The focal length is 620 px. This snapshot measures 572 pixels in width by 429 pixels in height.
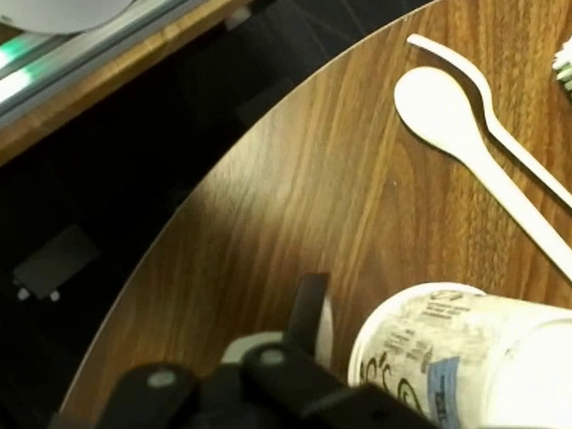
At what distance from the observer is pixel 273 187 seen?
297 mm

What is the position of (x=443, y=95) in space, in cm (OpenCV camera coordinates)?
(8.1, -6.1, 31.0)

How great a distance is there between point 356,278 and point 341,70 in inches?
4.07

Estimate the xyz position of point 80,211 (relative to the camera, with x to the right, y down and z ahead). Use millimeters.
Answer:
(-400, -6, 1311)

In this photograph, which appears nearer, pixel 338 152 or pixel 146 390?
pixel 146 390

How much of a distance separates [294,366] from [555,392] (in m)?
0.092

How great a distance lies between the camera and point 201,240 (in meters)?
0.291

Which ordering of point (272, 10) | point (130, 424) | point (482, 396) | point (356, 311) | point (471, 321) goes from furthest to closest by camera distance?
point (272, 10)
point (356, 311)
point (471, 321)
point (482, 396)
point (130, 424)

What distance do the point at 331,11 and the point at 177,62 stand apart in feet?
3.060

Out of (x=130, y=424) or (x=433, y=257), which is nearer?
(x=130, y=424)

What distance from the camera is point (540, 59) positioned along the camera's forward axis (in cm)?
32.2

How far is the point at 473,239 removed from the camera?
0.304 metres

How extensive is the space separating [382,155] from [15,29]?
348 millimetres

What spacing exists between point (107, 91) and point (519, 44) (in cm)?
36.5

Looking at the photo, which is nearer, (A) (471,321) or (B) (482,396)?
(B) (482,396)

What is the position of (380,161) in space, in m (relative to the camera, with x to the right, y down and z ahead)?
(0.047, -0.026, 0.305)

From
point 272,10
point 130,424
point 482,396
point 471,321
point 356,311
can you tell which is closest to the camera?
point 130,424

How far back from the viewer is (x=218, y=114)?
1.375m

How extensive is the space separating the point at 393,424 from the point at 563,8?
1.027 feet

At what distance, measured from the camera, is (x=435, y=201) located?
30.5 centimetres

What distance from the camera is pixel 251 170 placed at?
0.297m

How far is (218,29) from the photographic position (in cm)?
62.1

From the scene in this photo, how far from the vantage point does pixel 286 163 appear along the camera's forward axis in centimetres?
30.0
